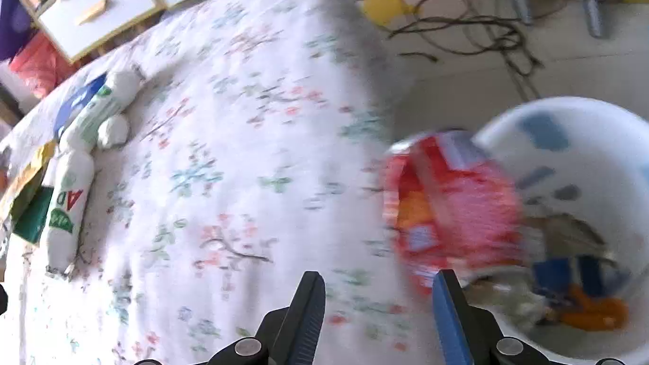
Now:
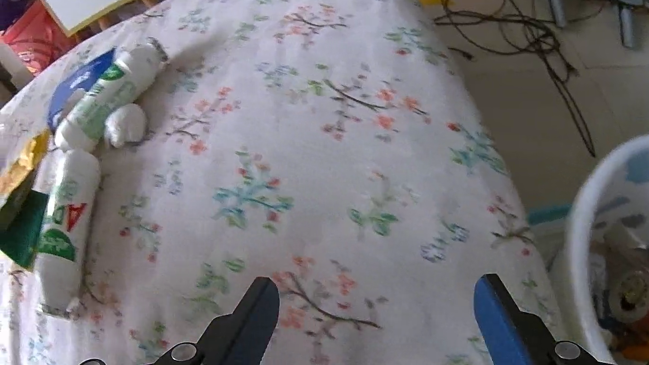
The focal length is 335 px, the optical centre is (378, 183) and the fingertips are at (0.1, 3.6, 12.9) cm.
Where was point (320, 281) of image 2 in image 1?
[234, 230]
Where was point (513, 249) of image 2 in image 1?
[382, 199]
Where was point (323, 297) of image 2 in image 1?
[235, 240]
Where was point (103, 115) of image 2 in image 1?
[97, 124]
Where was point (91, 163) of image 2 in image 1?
[87, 160]
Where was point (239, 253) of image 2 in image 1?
[184, 215]
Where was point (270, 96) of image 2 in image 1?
[216, 100]
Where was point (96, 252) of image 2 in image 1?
[89, 228]
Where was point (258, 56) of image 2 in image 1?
[211, 70]
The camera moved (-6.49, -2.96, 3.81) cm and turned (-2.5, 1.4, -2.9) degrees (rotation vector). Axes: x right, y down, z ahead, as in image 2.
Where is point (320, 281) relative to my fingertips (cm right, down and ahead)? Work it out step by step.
In image 1: (234, 230)
Lens distortion: too large to triangulate
Depth by eye: about 14.5 cm
Right of the camera: about -2.6 cm
Down from the camera: about 4.4 cm
Offset = (right, down, depth) - fingertips = (-2.6, 4.4, 14.5) - (0.1, 3.6, 12.9) = (-2.7, 0.8, 1.6) cm
Is that point where the fingertips would close? maybe
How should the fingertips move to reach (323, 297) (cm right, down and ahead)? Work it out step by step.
In image 1: (235, 240)
Lens distortion: too large to triangulate
Depth by eye: about 14.2 cm
Right of the camera: about -2.4 cm
Down from the camera: about 5.1 cm
Offset = (right, down, depth) - fingertips = (-2.4, 5.1, 14.2) - (0.1, 3.6, 12.9) = (-2.5, 1.5, 1.3) cm
Is that point where the fingertips would close? maybe
